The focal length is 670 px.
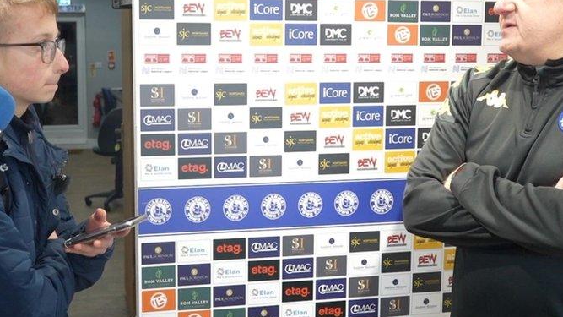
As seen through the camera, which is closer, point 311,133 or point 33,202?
point 33,202

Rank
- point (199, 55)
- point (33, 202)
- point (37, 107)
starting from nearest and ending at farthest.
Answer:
point (33, 202) → point (199, 55) → point (37, 107)

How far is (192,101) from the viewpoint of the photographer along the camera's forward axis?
91.6 inches

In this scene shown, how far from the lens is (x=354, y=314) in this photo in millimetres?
2590

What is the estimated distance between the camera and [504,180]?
1.59 m

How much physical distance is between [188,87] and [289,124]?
0.39m

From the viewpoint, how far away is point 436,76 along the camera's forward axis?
101 inches

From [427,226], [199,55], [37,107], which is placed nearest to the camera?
[427,226]

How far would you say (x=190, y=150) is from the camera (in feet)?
7.67

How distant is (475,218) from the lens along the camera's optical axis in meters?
1.62

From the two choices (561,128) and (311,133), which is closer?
(561,128)

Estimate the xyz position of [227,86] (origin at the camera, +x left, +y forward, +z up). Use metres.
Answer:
(0.19, 2.35, 0.25)

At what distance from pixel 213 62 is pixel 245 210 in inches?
21.3

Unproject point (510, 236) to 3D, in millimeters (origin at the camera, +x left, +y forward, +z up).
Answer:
(-517, 1561, -175)

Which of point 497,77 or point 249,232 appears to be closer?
point 497,77

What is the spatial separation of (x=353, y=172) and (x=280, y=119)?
13.8 inches

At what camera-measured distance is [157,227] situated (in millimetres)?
2331

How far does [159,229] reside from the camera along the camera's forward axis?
2333 millimetres

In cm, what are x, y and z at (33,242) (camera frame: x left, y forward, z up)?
(53, 139, -18)

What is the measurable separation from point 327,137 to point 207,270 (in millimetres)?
651

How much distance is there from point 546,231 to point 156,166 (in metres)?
1.30

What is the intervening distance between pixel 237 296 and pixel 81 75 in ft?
35.3

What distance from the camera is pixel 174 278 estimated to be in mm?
2381
